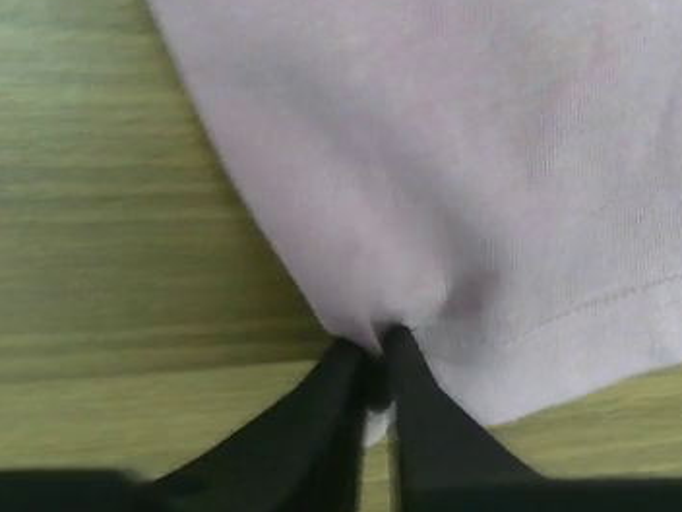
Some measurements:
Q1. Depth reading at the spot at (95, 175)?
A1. around 12.3 centimeters

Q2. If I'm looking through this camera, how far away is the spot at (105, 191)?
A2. around 12.5 centimeters

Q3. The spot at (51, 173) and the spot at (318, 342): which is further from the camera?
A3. the spot at (318, 342)

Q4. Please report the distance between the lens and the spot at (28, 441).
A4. around 15.5 centimeters

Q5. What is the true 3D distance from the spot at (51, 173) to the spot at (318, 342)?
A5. around 5.8 centimeters

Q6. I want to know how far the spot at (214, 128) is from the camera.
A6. around 12.0 centimeters

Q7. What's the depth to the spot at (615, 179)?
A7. around 13.4 centimeters

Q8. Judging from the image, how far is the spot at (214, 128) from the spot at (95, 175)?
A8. around 2.0 centimeters

